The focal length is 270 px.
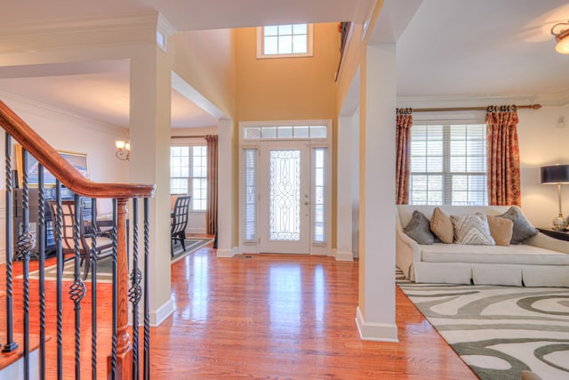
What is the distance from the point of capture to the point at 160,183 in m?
2.39

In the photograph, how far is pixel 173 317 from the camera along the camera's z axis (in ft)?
8.05

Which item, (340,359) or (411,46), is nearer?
(340,359)

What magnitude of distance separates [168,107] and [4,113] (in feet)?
5.32

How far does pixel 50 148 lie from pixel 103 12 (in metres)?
1.99

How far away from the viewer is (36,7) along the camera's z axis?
7.34ft

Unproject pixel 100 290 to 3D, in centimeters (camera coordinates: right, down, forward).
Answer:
(-209, 114, 302)

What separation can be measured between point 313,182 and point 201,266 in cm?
227

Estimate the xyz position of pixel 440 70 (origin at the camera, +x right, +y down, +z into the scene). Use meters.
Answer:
(2.14, -1.63, 3.64)

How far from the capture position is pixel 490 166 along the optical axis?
4336 millimetres

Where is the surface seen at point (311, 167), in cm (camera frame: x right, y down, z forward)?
(47, -39, 465)

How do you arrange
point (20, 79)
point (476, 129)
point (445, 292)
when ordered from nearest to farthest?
point (445, 292) < point (20, 79) < point (476, 129)

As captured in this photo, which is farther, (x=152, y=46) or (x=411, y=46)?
(x=411, y=46)

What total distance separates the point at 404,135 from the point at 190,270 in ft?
13.1

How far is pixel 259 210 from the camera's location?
15.7 ft

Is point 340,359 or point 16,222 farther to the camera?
point 16,222

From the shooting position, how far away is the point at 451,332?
2193 mm

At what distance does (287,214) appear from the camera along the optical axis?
4730 millimetres

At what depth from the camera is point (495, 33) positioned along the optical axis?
2820 mm

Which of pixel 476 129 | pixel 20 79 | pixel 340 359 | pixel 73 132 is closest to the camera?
pixel 340 359

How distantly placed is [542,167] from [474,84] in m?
1.65

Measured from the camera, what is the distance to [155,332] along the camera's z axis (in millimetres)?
2201

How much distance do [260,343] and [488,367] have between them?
5.15 feet
